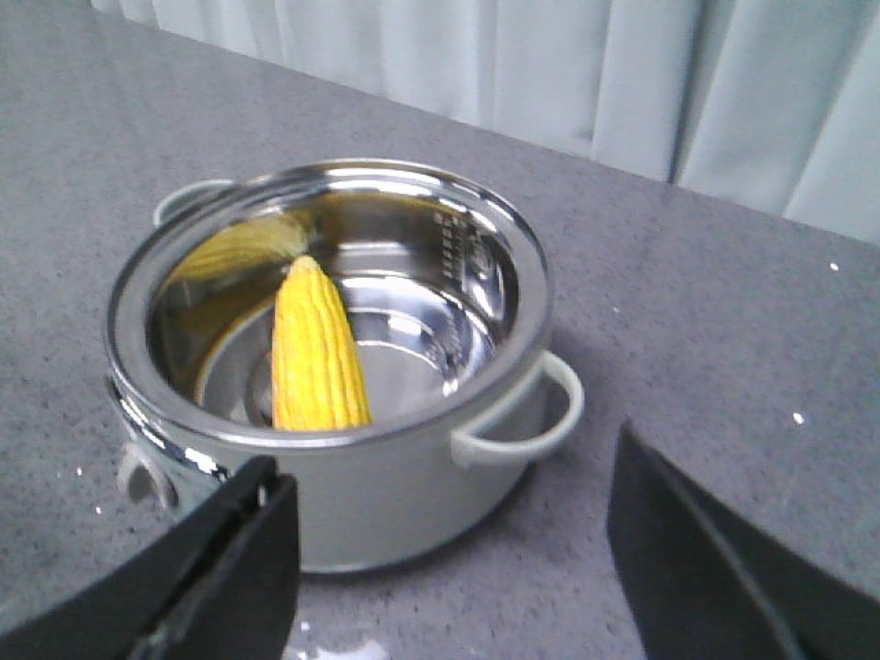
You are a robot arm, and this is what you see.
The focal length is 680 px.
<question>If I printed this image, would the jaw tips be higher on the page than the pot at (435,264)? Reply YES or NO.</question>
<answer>NO</answer>
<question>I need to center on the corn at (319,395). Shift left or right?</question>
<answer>Left</answer>
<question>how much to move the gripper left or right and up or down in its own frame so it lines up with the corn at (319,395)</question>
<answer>2.6 in left, 3.7 in down</answer>
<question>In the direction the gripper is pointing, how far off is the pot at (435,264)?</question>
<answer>13.5 in</answer>
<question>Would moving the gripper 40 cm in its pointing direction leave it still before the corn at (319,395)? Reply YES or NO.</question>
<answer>NO</answer>
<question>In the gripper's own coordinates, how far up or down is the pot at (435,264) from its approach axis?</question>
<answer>2.3 in down</answer>
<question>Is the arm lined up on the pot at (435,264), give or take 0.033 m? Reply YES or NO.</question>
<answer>NO</answer>
